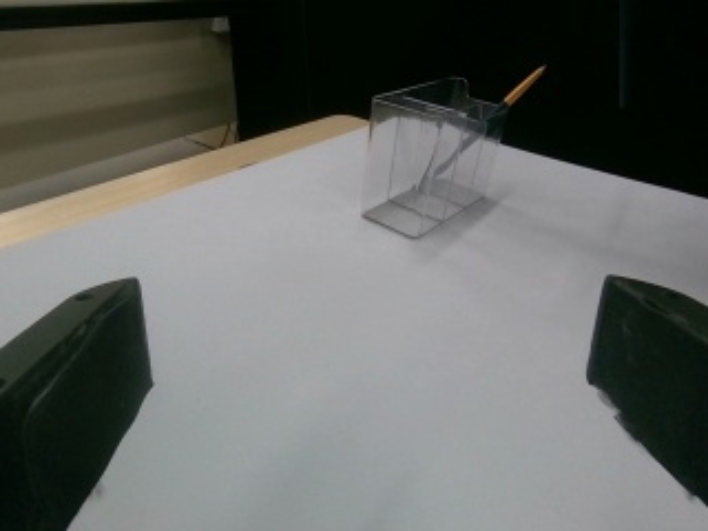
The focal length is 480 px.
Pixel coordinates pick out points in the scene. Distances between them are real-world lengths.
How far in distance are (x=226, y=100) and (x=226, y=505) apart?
1.828 metres

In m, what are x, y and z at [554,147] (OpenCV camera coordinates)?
(0.397, -0.236, 0.984)

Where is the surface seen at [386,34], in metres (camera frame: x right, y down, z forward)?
(0.076, -0.567, 1.181)

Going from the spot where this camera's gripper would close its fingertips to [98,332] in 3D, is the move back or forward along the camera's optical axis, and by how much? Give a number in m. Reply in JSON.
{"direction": "back", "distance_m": 0.046}

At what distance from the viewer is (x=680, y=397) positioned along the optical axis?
0.256 ft

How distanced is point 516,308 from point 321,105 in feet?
4.129

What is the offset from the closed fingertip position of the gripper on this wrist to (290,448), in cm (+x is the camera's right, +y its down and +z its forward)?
(-3.1, 7.6, 10.5)

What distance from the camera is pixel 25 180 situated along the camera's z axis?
4.365 ft

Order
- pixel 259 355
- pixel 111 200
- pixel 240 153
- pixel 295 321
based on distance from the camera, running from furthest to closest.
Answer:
pixel 240 153
pixel 111 200
pixel 295 321
pixel 259 355

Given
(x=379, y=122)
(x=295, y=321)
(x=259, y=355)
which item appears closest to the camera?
(x=259, y=355)

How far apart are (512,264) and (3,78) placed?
4.615ft

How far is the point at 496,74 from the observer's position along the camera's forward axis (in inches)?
40.11

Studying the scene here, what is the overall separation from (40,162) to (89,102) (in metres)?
0.230

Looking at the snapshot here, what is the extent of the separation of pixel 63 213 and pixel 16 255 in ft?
0.357

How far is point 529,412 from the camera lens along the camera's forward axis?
0.251m

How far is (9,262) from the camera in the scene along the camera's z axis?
315 mm

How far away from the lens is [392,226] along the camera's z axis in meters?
0.401

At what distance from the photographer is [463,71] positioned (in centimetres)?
106.9

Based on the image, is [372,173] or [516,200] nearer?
[372,173]

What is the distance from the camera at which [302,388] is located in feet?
0.820

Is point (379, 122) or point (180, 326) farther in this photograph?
point (379, 122)

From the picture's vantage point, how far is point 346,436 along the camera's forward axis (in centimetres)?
22.8

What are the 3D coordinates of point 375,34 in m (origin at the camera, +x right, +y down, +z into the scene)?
(0.050, -0.578, 1.203)

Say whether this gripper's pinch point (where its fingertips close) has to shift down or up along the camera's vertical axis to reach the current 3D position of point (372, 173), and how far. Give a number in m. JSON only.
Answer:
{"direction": "up", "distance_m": 0.081}

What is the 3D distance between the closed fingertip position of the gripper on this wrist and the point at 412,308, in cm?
20.6

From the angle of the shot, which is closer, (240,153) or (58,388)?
(58,388)

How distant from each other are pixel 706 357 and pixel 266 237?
32.6 cm
